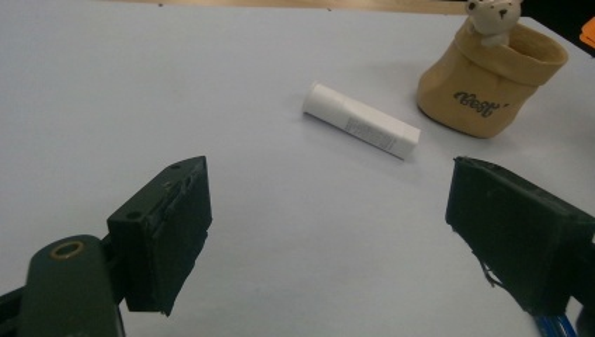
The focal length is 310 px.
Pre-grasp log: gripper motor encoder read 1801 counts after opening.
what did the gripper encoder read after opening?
1801 counts
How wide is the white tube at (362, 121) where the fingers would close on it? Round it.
about 3 cm
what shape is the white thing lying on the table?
It's a long, narrow tube or stick shape.
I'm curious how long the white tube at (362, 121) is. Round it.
about 9 cm
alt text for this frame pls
Two dark gripper jaws open over a pale table with a white stick-like item and a tan sack-shaped pot with an animal figure.
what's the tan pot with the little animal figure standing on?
It's standing on the pale tabletop.
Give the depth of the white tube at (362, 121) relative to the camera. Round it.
about 23 cm
